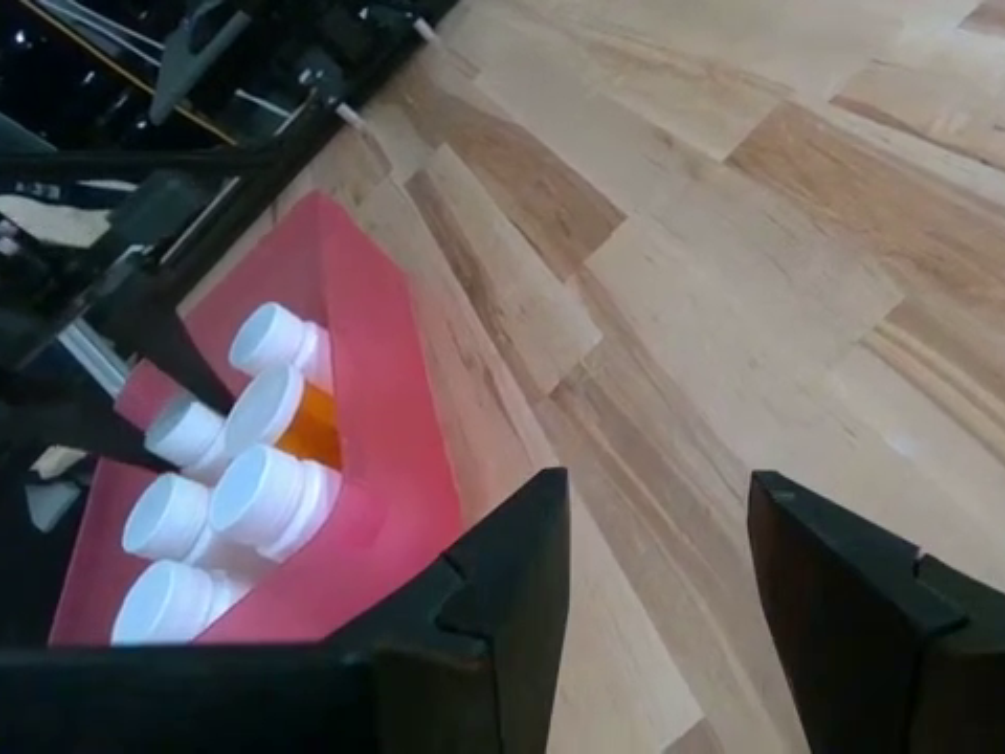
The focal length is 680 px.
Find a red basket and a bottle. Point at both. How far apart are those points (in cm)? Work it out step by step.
Red basket: pixel (356, 577), depth: about 23.4 cm
Bottle: pixel (273, 501), depth: about 24.9 cm
Gap across the image: about 4.4 cm
Depth gap = 24.9 - 23.4 = 1.5 cm
Distance = sqrt(gap across the image^2 + depth gap^2) = sqrt(4.4^2 + 1.5^2) = 4.6 cm
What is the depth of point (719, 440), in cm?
23.0
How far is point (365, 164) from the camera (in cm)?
57.1
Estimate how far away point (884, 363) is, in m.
0.208
